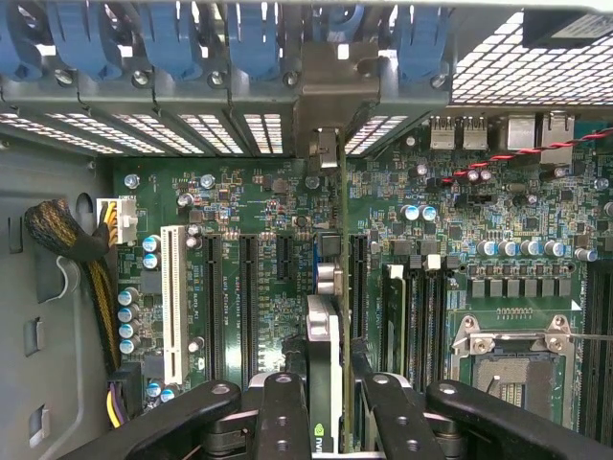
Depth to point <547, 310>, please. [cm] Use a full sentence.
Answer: Point <547, 310> sits 22.3 cm from the camera.
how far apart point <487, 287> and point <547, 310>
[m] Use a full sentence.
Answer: The actual distance between point <487, 287> and point <547, 310> is close to 0.042 m.
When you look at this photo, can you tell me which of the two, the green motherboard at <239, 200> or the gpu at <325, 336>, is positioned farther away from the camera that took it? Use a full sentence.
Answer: Comparing the gpu at <325, 336> and the green motherboard at <239, 200>, the more distant object is the green motherboard.
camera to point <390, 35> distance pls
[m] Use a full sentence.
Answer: The z-distance from the camera to point <390, 35> is 0.097 m.
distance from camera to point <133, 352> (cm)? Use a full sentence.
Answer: From the lens, point <133, 352> is about 21.1 cm away.
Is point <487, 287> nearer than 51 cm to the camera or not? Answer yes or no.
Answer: Yes
